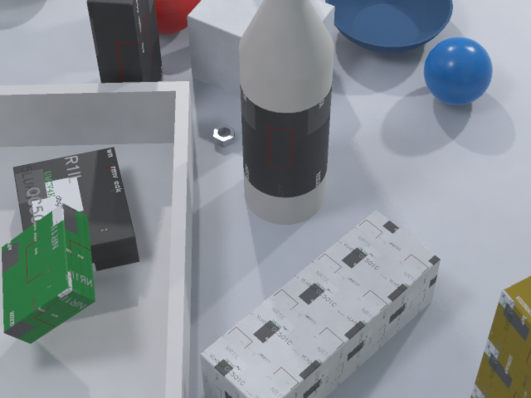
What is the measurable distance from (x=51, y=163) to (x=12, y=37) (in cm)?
22.5

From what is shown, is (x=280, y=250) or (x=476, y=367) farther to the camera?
(x=280, y=250)

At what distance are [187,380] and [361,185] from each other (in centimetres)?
26.7

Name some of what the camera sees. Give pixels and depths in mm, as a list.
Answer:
- bowl (391, 22): 1155 mm
- box (46, 274): 848 mm

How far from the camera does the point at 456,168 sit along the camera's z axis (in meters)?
1.04

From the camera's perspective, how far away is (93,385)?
892 mm

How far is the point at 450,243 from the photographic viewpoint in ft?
3.22

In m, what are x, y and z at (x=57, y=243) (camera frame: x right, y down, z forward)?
(-0.163, 0.035, 0.856)

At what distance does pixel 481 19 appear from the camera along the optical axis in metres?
1.16

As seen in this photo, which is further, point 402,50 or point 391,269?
point 402,50

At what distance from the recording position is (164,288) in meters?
0.95

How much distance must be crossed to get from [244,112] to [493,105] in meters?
0.30

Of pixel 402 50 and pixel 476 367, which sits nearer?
pixel 476 367

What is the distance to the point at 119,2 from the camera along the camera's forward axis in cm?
94.1

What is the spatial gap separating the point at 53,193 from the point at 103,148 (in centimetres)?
9.9

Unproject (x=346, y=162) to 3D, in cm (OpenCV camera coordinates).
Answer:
(7.7, -3.5, 104.2)

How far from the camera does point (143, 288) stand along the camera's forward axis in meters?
0.95

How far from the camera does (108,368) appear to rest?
2.960 ft
